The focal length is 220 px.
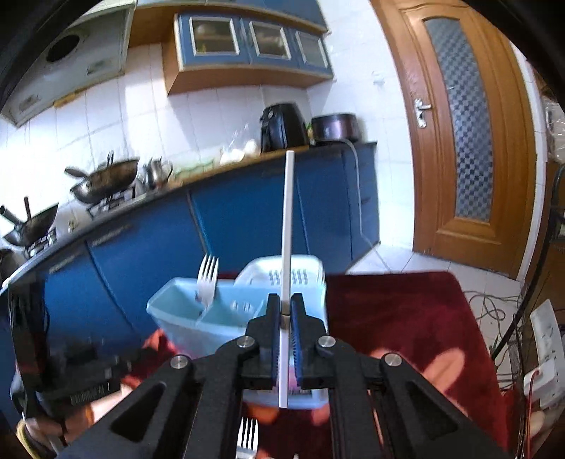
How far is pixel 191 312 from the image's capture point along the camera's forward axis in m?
0.26

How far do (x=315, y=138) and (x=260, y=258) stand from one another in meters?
0.92

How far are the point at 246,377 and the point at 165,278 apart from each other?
2.310 ft

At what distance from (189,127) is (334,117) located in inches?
34.20

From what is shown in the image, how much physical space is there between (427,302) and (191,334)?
0.35 meters

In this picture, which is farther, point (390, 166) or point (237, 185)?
point (390, 166)

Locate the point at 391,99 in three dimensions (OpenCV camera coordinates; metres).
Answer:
(0.696, -0.937, 1.029)

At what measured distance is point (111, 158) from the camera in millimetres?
506

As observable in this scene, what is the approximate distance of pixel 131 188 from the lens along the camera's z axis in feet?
2.37

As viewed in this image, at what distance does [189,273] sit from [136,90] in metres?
1.05

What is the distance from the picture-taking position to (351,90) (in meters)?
1.19

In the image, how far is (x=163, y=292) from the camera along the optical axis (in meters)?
0.23

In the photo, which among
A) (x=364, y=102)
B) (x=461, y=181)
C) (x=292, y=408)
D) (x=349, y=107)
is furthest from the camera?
(x=349, y=107)

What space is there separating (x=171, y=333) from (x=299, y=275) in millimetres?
218

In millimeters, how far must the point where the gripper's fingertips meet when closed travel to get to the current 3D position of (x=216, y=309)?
138

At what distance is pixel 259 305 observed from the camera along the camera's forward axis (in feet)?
0.73

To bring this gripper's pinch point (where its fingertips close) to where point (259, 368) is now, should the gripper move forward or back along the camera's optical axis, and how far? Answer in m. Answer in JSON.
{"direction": "back", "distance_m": 0.057}

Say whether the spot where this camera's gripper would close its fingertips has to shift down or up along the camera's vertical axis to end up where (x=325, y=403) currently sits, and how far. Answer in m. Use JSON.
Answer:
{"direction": "down", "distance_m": 0.146}

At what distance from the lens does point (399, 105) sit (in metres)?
1.01

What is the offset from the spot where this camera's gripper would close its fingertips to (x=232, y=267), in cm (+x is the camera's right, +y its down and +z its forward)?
(-19.7, 5.0, 69.2)

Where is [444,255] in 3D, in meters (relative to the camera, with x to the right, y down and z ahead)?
(1.090, 0.067, 1.167)

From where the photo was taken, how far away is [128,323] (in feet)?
1.89

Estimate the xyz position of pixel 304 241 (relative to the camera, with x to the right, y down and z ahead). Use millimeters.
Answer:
(102, -19, 1045)

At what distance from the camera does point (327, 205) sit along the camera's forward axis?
1.10 metres

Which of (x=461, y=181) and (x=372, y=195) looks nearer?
(x=461, y=181)

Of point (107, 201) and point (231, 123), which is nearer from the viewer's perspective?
point (107, 201)

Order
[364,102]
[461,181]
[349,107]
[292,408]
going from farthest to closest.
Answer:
[349,107] > [364,102] > [461,181] > [292,408]
